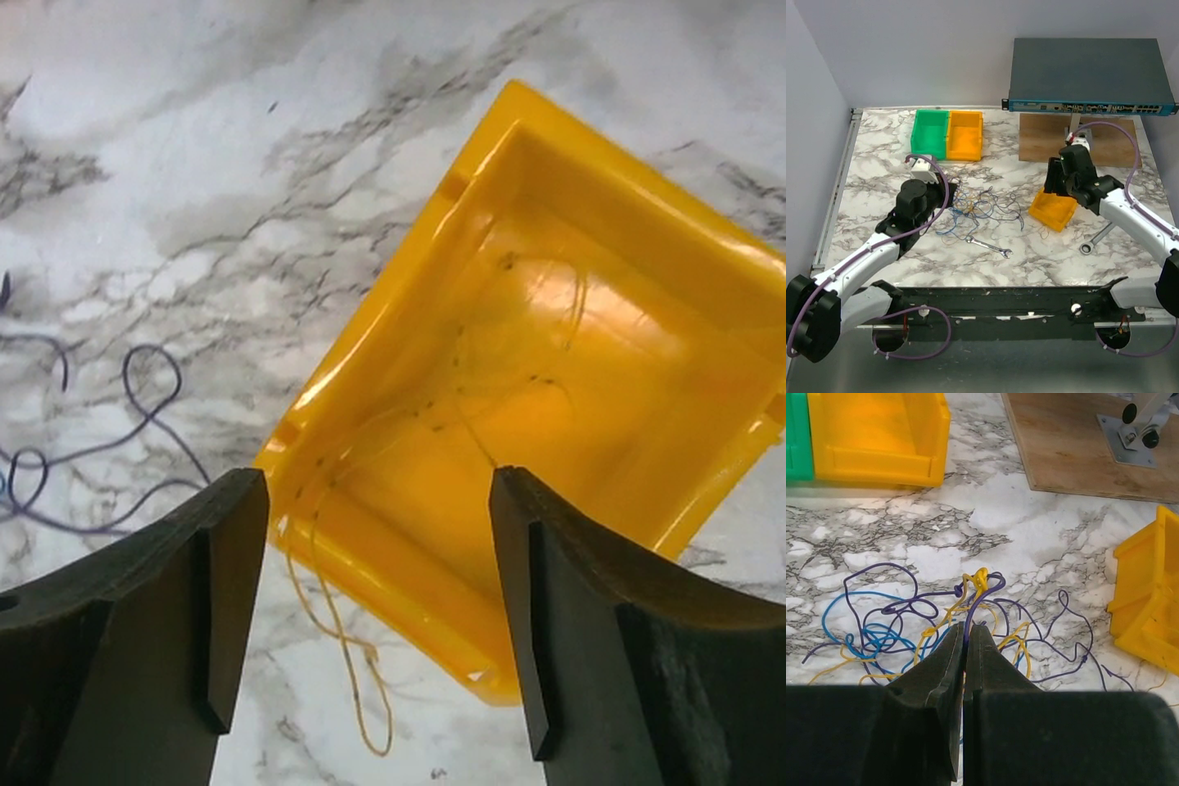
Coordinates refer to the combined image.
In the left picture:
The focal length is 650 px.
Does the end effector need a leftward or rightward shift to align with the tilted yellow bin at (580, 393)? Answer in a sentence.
In the photo, the tilted yellow bin at (580, 393) is found to the right of the gripper.
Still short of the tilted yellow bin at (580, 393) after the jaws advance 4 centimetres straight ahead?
yes
